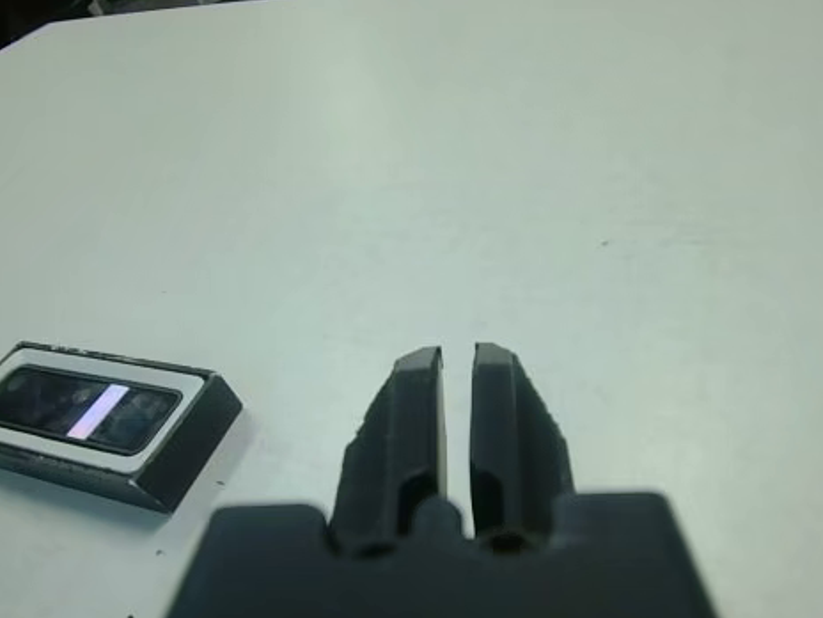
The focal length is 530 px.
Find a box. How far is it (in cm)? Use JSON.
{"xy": [119, 428], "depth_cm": 18.4}
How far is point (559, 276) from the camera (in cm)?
23.4
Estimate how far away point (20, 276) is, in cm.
30.2
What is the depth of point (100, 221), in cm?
33.0
